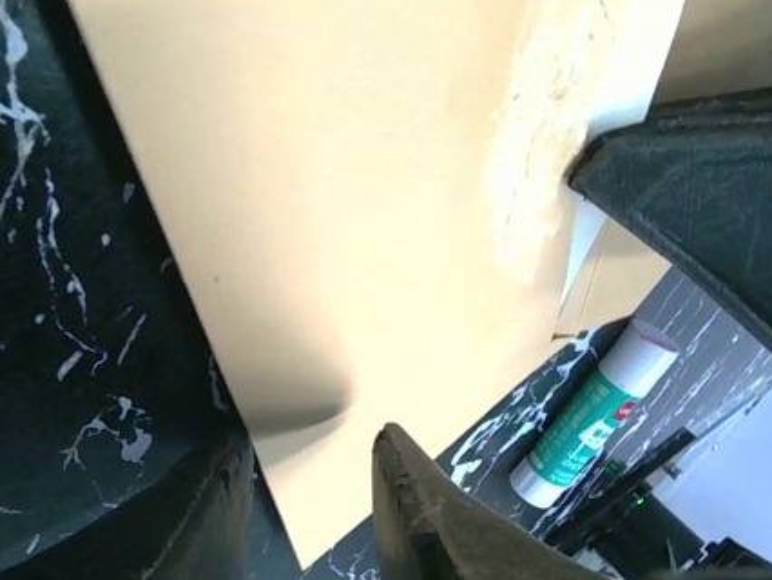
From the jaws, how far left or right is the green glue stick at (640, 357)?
114 millimetres to the right

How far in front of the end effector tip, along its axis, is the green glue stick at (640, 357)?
approx. 86 millimetres

